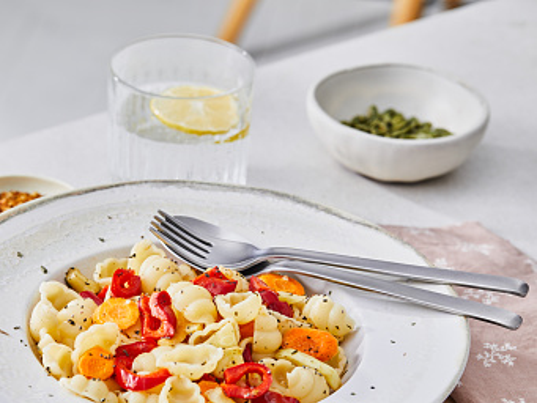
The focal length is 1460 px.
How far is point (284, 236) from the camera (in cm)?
79.3
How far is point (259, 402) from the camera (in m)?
0.682
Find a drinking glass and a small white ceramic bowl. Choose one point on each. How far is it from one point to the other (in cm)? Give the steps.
Drinking glass: at (180, 109), depth ≈ 87.2 cm
Small white ceramic bowl: at (405, 101), depth ≈ 101.7 cm
Gap across the image ≈ 16.3 cm
Depth gap = 101.7 − 87.2 = 14.5 cm
Straight-line distance = √(gap across the image² + depth gap²) = √(16.3² + 14.5²) = 21.8 cm
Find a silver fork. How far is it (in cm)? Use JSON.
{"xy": [348, 279], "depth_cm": 74.8}
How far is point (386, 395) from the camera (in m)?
0.671
